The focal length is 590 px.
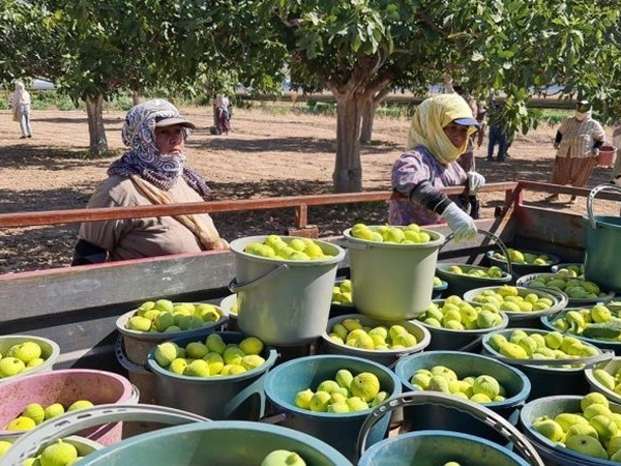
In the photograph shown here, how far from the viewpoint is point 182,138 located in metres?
3.49

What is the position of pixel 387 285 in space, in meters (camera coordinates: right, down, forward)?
(0.33, 0.22, 2.54)

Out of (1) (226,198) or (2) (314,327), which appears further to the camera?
(1) (226,198)

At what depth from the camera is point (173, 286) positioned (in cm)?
297

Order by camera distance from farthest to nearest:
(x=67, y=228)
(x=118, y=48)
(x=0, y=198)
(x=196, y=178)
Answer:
1. (x=0, y=198)
2. (x=67, y=228)
3. (x=118, y=48)
4. (x=196, y=178)

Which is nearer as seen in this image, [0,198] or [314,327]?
[314,327]

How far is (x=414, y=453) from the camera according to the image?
1.71 metres

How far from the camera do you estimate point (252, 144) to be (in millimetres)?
21722

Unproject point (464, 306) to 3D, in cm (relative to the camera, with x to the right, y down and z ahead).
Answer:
(76, 36, 292)

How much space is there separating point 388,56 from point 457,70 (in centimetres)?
191

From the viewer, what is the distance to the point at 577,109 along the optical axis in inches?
402

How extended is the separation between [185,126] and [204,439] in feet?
7.86

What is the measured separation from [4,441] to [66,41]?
700cm

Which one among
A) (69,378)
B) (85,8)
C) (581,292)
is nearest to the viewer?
(69,378)

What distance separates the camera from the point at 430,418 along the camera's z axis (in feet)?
7.09

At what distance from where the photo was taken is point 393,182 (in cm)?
371

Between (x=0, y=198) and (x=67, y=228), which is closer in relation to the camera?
(x=67, y=228)

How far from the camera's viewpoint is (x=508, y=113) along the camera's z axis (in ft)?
18.6

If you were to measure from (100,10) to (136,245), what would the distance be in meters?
3.78

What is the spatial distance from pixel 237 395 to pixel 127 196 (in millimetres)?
1523

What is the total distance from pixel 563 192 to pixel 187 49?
3847mm

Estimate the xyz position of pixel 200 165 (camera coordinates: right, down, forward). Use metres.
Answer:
(-2.95, -1.81, 15.92)

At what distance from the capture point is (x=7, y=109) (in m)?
44.0
